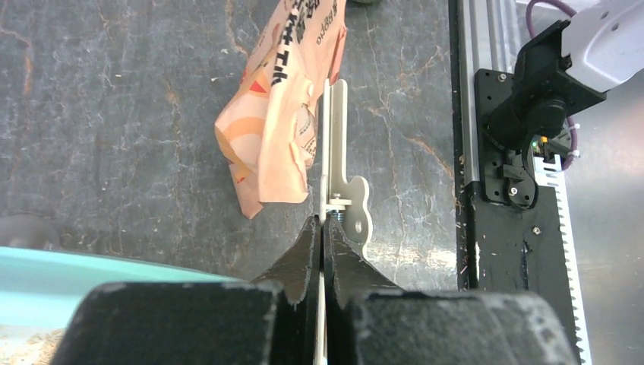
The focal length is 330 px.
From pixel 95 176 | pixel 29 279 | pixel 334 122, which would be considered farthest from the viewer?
pixel 95 176

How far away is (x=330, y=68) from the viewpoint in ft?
1.146

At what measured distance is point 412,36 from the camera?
19.30 inches

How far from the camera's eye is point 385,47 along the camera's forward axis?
0.477 m

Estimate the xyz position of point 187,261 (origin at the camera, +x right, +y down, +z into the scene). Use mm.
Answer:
(-150, 84, 350)

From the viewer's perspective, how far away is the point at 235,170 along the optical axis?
1.154ft

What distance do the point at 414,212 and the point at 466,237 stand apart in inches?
2.90

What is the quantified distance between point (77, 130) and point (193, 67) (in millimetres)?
156

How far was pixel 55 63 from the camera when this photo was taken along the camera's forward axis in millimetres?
410

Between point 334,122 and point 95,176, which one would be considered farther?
point 95,176

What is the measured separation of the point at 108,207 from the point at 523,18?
65.1 centimetres

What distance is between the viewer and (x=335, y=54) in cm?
34.7

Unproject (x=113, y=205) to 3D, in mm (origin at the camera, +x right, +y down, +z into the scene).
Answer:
(-237, 25, 361)

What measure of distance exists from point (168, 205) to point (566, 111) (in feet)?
1.414

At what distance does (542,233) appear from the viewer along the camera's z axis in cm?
40.0

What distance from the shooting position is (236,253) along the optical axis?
14.13 inches

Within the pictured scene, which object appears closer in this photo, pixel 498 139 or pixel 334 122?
pixel 334 122

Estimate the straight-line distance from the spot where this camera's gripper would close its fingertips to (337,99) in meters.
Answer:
0.063

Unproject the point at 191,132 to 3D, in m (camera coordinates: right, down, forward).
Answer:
(-0.165, -0.062, 0.399)

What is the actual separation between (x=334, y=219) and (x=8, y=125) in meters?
0.450

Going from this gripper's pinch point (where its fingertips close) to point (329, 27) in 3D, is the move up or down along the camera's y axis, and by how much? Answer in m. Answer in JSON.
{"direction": "up", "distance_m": 0.168}

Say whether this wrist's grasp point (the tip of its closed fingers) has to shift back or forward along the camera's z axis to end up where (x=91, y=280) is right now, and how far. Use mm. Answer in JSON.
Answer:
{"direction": "forward", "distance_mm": 81}

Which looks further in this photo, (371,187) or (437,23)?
(437,23)

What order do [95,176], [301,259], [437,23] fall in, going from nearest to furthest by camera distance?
[301,259]
[95,176]
[437,23]

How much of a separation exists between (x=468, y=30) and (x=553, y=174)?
250 mm

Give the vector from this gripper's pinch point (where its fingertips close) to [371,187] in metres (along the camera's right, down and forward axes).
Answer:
(0.056, -0.013, 0.253)

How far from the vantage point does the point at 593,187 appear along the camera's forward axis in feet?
1.425
